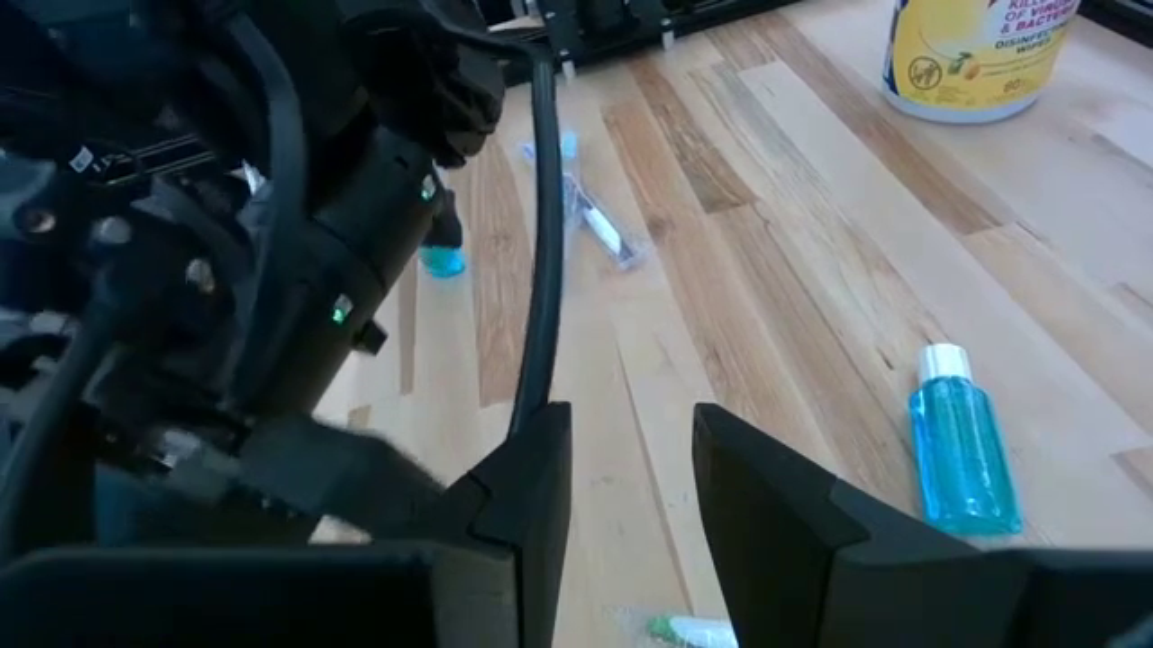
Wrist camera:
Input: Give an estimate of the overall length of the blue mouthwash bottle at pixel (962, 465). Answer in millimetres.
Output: About 91 millimeters, I think.
